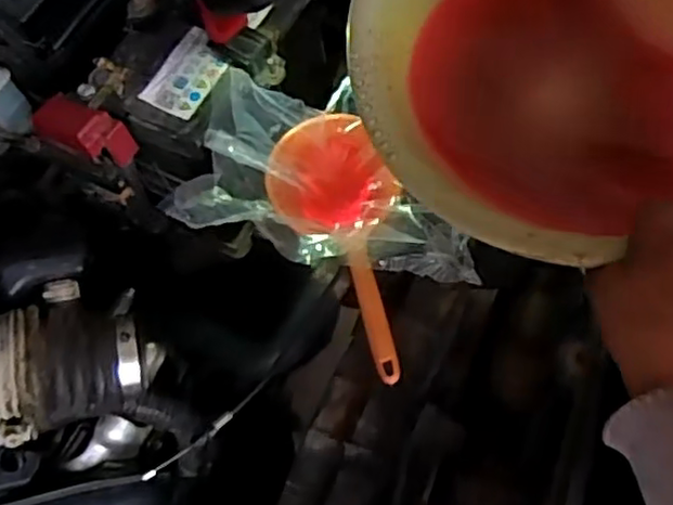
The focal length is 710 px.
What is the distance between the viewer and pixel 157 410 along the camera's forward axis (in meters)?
0.589

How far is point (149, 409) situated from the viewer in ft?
1.920

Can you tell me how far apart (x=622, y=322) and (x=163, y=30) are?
50.5cm

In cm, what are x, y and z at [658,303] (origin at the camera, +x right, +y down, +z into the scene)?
(14.6, 2.3, 31.1)

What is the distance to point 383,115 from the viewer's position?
468mm

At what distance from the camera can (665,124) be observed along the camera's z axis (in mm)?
502

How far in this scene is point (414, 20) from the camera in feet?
1.688

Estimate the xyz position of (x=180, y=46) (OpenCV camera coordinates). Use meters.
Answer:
(-0.142, -0.192, 0.661)

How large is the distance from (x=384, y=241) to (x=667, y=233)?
213 millimetres

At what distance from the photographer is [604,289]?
364mm

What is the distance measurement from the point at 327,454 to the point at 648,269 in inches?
14.71

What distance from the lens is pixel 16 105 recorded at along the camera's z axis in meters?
0.739

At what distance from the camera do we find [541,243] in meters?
0.387

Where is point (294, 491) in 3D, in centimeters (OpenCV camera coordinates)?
(-3.4, 20.3, 62.1)

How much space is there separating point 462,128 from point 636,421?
0.333m

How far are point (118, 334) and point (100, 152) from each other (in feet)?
0.544

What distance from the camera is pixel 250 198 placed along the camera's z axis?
559 mm
